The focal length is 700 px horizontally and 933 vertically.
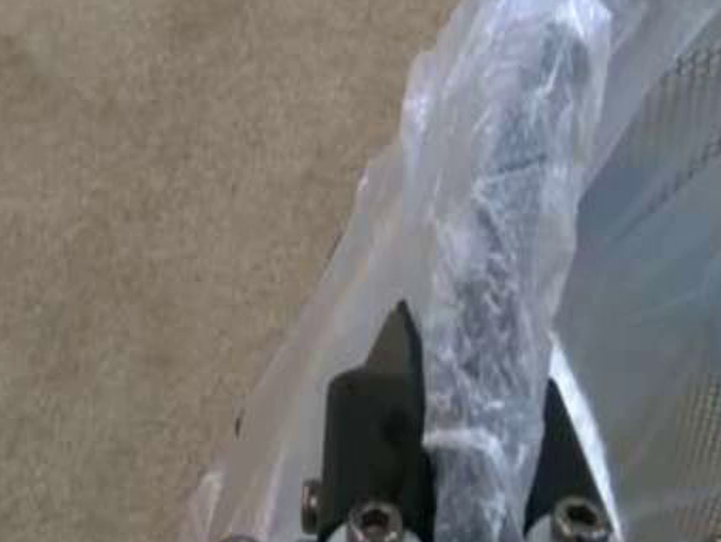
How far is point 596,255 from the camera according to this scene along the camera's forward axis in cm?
19.2

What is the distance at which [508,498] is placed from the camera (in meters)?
0.095

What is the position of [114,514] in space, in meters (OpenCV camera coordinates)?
(-0.132, 0.098, 0.367)

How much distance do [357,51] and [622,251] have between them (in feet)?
1.222

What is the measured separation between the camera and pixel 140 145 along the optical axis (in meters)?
0.469

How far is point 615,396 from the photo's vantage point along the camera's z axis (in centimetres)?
22.7

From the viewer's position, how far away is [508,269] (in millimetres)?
103

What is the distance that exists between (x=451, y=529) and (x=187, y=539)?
0.303 m

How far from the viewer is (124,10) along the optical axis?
51.7cm

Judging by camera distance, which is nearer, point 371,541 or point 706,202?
point 371,541

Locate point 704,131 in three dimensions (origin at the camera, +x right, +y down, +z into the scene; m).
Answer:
(0.083, -0.025, 0.168)

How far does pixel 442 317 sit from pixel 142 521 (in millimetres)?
309

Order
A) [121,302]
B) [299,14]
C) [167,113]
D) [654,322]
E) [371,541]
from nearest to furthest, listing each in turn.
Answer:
[371,541] < [654,322] < [121,302] < [167,113] < [299,14]

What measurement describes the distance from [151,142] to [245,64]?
85mm

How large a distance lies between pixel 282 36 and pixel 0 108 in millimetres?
197

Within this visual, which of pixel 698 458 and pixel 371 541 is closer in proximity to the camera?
pixel 371 541

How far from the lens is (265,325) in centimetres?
42.9

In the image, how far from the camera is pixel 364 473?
105 millimetres

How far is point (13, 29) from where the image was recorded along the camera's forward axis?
0.493 m

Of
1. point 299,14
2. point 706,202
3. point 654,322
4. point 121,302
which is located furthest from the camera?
point 299,14

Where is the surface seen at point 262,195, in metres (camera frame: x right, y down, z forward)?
(-0.065, -0.037, 0.468)

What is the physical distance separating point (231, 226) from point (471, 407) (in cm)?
37.1

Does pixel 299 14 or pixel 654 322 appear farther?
pixel 299 14
